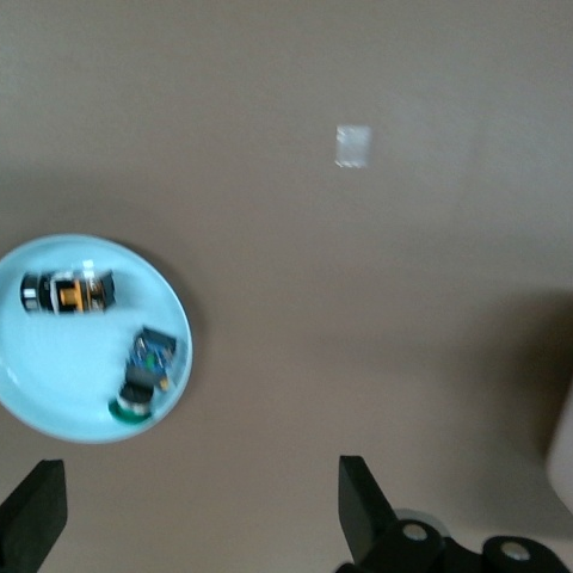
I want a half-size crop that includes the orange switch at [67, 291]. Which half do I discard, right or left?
right

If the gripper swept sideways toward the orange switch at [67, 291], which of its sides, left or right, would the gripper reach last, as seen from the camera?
left

